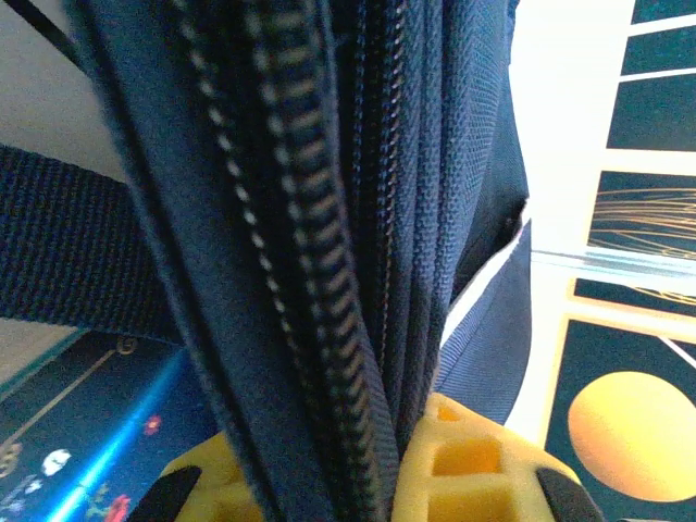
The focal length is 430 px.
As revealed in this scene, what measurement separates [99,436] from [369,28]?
0.365 feet

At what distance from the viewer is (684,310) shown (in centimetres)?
67.1

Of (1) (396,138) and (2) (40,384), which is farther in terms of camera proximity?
(2) (40,384)

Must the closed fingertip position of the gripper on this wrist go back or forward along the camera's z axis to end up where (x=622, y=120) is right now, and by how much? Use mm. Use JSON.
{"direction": "forward", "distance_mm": 380}

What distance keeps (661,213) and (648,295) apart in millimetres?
173

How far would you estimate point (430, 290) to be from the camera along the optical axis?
73 mm

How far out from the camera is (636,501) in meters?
0.59

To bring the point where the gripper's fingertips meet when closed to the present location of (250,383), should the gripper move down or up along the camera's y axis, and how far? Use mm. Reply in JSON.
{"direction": "up", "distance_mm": 20}

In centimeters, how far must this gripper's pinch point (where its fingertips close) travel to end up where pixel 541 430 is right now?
68.6

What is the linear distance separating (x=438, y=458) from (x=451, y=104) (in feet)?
0.19

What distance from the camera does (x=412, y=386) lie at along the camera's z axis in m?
0.07

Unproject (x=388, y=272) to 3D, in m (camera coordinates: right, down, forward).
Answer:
(0.007, 0.001, 0.066)

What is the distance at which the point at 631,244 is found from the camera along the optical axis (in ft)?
2.23

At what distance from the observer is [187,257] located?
4.7cm

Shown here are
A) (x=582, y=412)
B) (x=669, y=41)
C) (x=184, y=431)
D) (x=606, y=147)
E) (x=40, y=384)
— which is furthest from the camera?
(x=582, y=412)

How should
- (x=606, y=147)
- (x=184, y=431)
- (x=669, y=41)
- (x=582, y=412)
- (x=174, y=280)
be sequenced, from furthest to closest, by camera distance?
(x=582, y=412) > (x=606, y=147) > (x=669, y=41) > (x=184, y=431) > (x=174, y=280)

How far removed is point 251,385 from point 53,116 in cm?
8.5

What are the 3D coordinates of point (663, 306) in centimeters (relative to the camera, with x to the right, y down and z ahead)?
(51.0, 6.8, 68.3)

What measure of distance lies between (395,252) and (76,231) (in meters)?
0.06

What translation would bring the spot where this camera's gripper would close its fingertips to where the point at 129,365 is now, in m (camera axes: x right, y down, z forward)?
(-0.059, -0.007, 0.021)

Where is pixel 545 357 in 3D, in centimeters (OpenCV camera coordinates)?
(33.1, 15.5, 71.0)

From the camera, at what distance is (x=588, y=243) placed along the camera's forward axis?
71.8cm

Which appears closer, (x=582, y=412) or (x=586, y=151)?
(x=586, y=151)

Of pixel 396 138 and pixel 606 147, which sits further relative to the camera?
pixel 606 147

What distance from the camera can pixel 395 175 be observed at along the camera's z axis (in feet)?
0.21

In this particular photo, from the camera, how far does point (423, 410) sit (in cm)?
7.9
